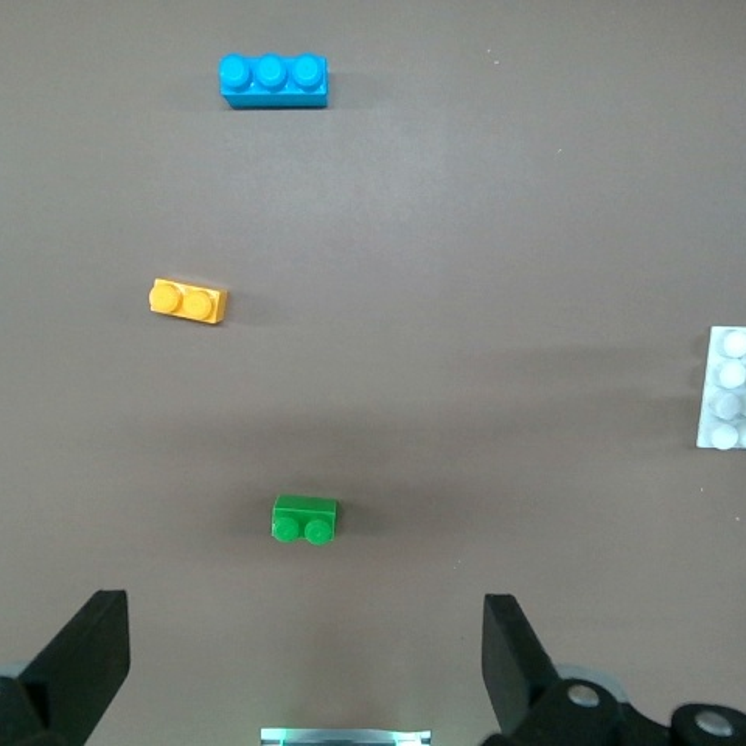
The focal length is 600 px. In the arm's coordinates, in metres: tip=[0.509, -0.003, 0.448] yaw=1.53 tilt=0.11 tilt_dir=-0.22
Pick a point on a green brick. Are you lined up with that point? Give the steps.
Green brick: at (299, 516)
Going straight down, the gripper lands at: (345, 352)
Offset right in the image ≈ -0.049 m
Offset up in the image ≈ -0.156 m
Image right, in the arm's axes = (cos(yaw), sin(yaw)) = (cos(1.53), sin(1.53)) = (0.041, 0.999)
Image up, in the arm's axes = (-sin(yaw), cos(yaw)) = (-0.999, 0.041)
Move = offset right × image right + offset up × image up = -0.049 × (0.041, 0.999) + (-0.156) × (-0.999, 0.041) = (0.154, -0.055) m
Goal = tip + move = (0.509, -0.003) + (0.154, -0.055) = (0.663, -0.058) m
Length of the move = √(0.154² + (-0.055)²) = 0.164 m
Lined up (within 0.02 m)? 0.164 ≥ 0.02, so no
